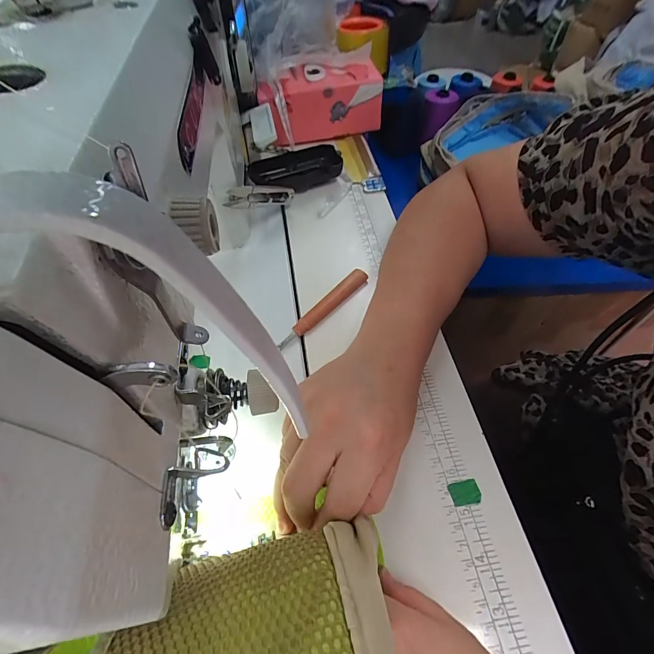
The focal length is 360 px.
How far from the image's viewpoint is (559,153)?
0.260 m

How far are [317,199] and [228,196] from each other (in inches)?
5.11

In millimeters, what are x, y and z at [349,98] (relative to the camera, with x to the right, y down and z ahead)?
(30, -296, 470)

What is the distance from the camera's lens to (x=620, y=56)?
1.361m

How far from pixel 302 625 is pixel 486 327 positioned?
0.590m

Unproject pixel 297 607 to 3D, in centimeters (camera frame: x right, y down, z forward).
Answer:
(-1.1, 10.3, 13.3)

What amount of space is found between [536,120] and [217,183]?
1.972 ft

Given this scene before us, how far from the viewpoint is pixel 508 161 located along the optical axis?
29.7 centimetres

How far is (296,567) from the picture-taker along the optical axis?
0.486 ft

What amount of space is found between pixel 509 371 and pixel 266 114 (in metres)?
0.423

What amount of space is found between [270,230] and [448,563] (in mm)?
347

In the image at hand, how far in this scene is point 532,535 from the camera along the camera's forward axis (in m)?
0.356

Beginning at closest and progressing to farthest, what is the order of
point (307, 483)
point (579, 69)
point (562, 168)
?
point (307, 483), point (562, 168), point (579, 69)

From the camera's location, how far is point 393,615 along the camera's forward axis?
16.3cm

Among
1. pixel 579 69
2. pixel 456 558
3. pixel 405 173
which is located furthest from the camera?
pixel 405 173

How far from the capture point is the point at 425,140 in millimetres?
719

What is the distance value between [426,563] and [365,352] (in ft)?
0.438

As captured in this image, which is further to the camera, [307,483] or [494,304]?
[494,304]

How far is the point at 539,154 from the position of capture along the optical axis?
0.275 m

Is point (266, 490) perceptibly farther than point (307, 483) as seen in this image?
Yes

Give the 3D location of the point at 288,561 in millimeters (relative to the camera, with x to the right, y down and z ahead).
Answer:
(-16, 98, 152)

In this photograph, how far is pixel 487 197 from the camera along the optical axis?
0.999 feet

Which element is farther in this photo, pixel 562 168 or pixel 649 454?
pixel 562 168
